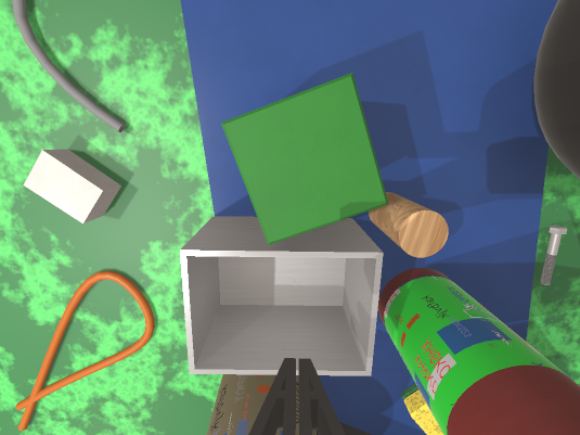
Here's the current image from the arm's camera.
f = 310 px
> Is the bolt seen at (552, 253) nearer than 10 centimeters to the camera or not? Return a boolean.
False
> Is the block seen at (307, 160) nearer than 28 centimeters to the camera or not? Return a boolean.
True
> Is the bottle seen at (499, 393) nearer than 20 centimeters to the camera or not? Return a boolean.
True
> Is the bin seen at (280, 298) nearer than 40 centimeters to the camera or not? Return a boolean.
True
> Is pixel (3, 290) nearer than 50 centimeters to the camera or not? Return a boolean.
True
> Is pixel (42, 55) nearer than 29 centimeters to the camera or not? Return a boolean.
True
